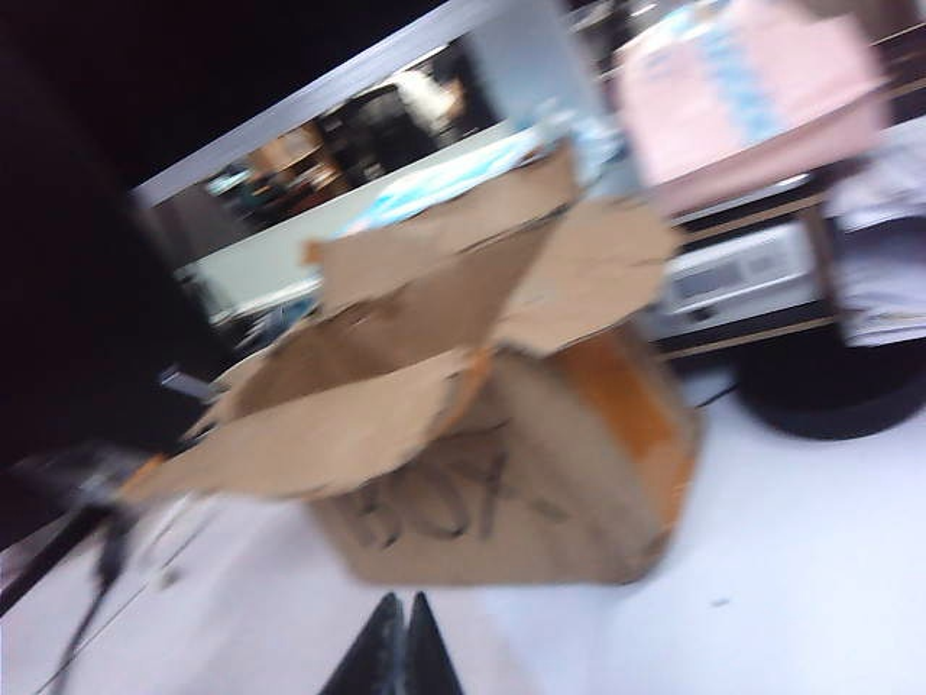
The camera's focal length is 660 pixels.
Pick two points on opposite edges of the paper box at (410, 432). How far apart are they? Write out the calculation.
Actual size ≈ 21.1 cm
Endpoints: (408, 221), (413, 583)
Size in the image = √((413 - 408)² + (583 - 221)²) = 362 px
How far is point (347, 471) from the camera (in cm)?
23.3
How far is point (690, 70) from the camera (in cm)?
32.5
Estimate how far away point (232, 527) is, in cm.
53.4
